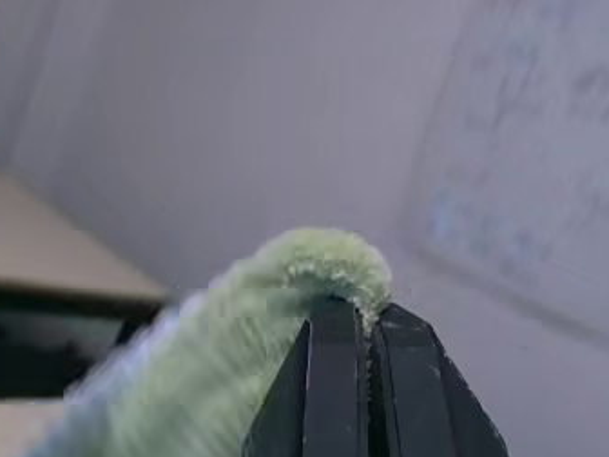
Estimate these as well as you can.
How much extra distance from the camera does pixel column 144, row 57 have compared with pixel column 356, row 175, in metres? No need to be exact. Answer: 0.5
How much extra distance from the camera does pixel column 606, row 378 have compared with pixel column 430, row 416, in metres? No need to be exact. Answer: 1.2
How much extra distance from the camera does pixel column 67, row 126 have compared with pixel column 501, row 227, in metres? No need to be exact. Answer: 0.9
Range to pixel column 557, row 100, in metres? No need to be exact. Answer: 1.4
Give the 3D distance separating pixel column 501, row 227 and pixel column 67, row 126. (Unit: metres) No need to be exact. Answer: 1.5
How much is the distance from pixel column 356, row 175 to pixel column 557, row 100, in metres? No need to be exact. Answer: 0.5
